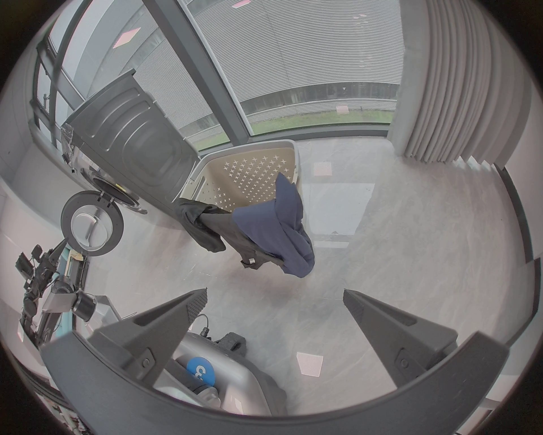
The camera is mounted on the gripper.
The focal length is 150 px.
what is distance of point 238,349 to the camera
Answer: 40.6 cm
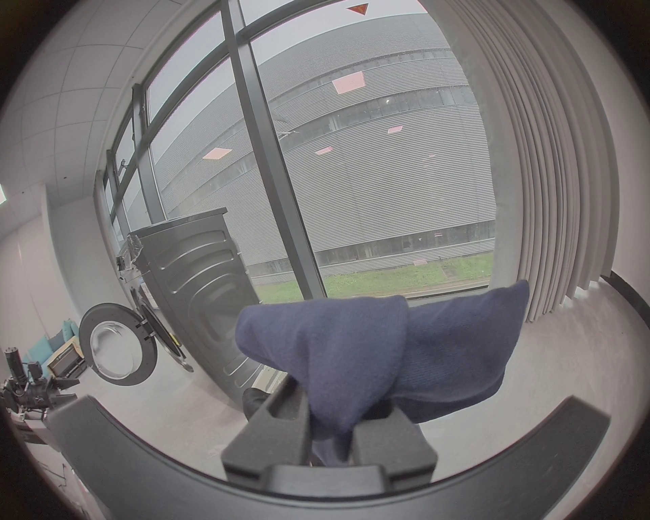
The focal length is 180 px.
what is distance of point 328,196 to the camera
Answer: 91.9 cm
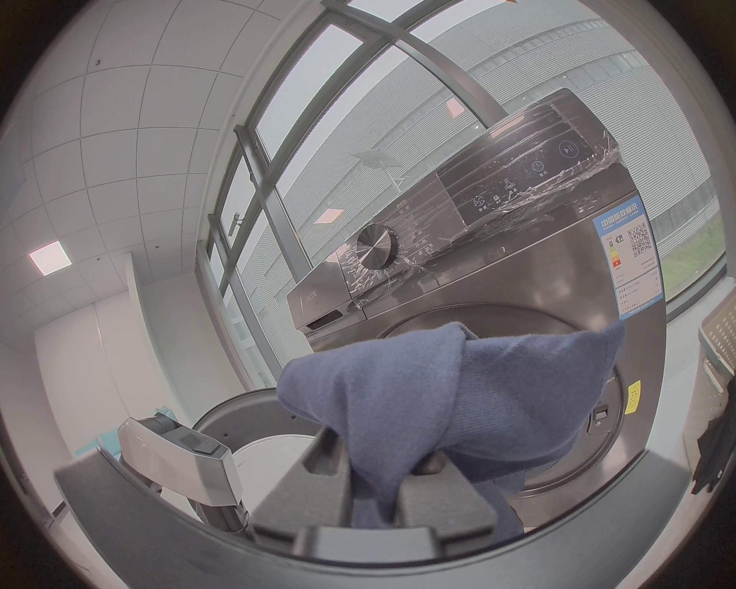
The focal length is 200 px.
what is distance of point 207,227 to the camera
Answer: 260.9 cm
